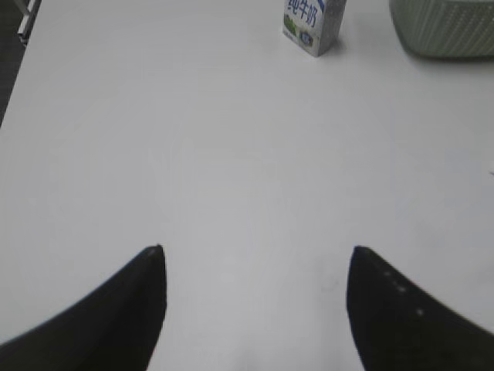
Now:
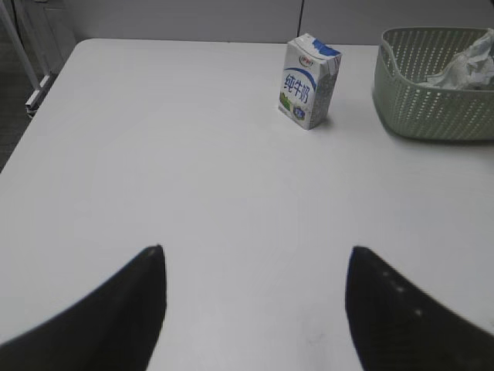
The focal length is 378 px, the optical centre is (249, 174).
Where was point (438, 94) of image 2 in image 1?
[466, 8]
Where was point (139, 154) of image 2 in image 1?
[136, 103]
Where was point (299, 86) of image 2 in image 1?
[305, 6]
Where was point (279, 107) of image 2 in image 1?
[284, 32]
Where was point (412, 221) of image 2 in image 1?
[431, 156]
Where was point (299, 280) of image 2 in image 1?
[312, 229]
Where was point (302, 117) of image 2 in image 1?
[309, 44]
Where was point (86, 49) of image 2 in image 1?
out of view
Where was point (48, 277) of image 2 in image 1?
[63, 242]
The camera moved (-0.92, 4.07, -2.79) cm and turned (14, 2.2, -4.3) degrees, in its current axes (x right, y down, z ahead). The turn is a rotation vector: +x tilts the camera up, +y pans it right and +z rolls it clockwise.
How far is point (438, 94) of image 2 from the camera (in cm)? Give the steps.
Same point in image 1: (466, 8)
Lens distortion: small
Corrected for the turn = (466, 8) rotated by (-14, -2.2, 4.3) degrees = (441, 126)
Disparity in y = 126 − 94 = 32 px
Pixels from centre = 126 − 174 = -48 px
Depth = (focal length × move down − pixels from centre × move ahead) / disparity = (378 × 4.07 − (-48) × (-2.79)) / 32 = (1538.46 − 133.92) / 32 = 1404.54 / 32 = 43.9 cm
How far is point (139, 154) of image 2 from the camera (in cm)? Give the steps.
Same point in image 1: (136, 103)
Lens distortion: small
Corrected for the turn = (136, 103) rotated by (-14, -2.2, 4.3) degrees = (124, 187)
Disparity in y = 187 − 154 = 33 px
Pixels from centre = 187 − 174 = 13 px
Depth = (focal length × move down − pixels from centre × move ahead) / disparity = (378 × 4.07 − 13 × (-2.79)) / 33 = (1538.46 − (-36.27)) / 33 = 1574.73 / 33 = 47.7 cm
